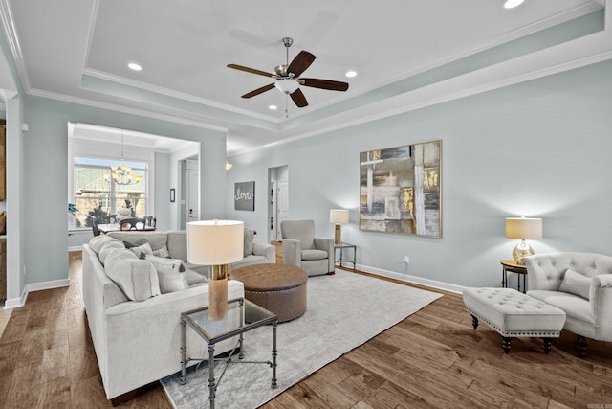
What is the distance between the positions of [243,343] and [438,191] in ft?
11.1

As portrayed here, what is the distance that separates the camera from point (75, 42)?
2689 mm

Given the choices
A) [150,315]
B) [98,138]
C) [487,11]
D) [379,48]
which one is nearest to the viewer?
[150,315]

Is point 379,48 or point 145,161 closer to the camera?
point 379,48

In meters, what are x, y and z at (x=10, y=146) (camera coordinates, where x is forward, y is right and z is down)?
(3.27, -3.45, -0.68)

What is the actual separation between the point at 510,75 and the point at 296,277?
3.51 metres

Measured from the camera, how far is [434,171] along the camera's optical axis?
4.20 meters

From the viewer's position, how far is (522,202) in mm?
3449

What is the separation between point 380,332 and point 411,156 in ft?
9.26

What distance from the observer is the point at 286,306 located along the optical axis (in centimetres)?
291

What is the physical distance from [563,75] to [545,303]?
8.36 ft

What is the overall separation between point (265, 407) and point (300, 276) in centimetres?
152

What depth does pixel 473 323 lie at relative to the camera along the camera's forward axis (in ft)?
9.27

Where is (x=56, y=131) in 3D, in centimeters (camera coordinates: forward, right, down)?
(403, -359, -105)

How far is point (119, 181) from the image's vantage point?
7270mm

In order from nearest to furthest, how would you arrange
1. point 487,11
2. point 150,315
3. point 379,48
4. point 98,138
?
point 150,315, point 487,11, point 379,48, point 98,138

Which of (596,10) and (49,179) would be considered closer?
(596,10)

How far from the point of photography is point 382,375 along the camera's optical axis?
208 centimetres

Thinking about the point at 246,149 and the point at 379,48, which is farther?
the point at 246,149

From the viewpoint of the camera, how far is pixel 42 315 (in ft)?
10.1

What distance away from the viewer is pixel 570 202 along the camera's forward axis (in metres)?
3.12

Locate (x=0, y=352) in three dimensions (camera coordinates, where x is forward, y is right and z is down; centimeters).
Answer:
(234, -256, 123)

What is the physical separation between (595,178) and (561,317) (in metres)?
1.71
